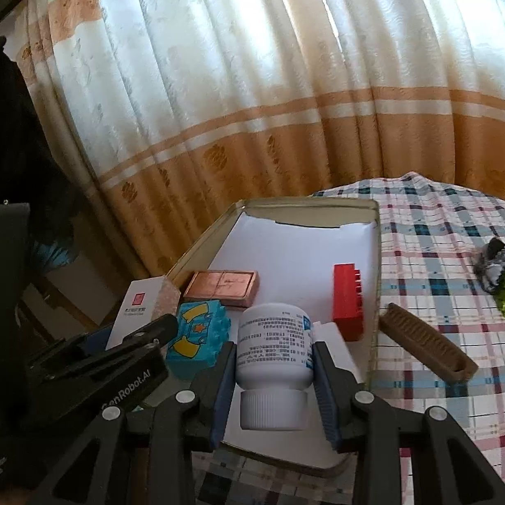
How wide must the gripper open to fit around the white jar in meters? Around 0.032 meters
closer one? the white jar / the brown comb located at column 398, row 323 The white jar
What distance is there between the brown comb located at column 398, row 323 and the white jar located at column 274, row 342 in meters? Around 0.136 meters
